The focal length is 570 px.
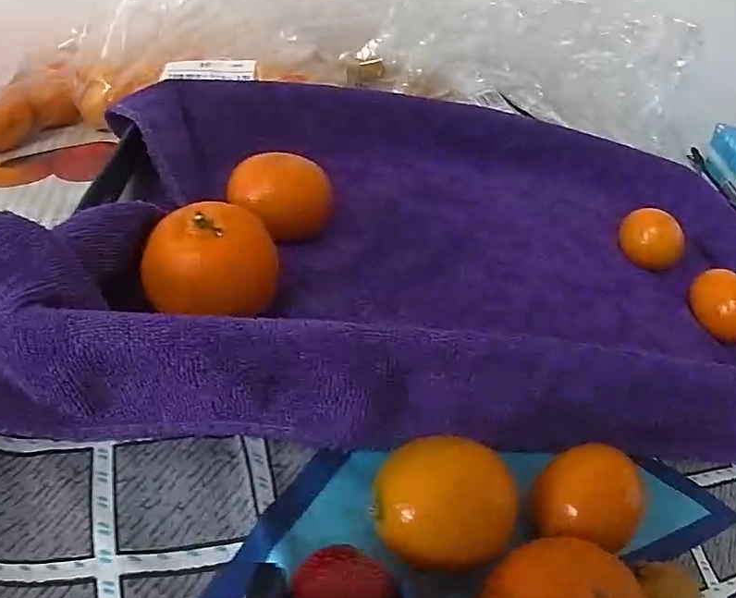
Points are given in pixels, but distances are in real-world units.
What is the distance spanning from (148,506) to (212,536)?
19 mm

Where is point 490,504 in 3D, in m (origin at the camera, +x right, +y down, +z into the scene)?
(0.028, 0.044, 0.117)

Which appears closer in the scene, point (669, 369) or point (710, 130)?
point (669, 369)

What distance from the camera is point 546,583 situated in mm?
98

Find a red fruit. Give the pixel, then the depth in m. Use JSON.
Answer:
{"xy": [344, 597], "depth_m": 0.102}

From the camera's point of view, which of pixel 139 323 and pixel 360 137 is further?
pixel 360 137

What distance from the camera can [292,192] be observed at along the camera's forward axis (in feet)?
0.682

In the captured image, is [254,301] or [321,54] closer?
[254,301]

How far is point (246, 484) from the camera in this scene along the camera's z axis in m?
0.135

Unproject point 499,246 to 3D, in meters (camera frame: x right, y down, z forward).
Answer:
(0.058, -0.025, 0.247)

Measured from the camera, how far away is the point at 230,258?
0.157 meters

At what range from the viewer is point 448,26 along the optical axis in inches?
14.42

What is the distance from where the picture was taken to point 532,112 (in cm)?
34.9

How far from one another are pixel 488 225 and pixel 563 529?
16.6cm

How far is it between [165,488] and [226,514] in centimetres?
1.8

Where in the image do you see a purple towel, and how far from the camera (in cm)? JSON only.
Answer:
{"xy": [442, 311], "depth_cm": 20.1}

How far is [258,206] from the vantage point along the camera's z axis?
0.205 m

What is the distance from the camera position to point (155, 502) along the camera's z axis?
0.417ft

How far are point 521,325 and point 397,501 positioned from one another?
4.21 inches
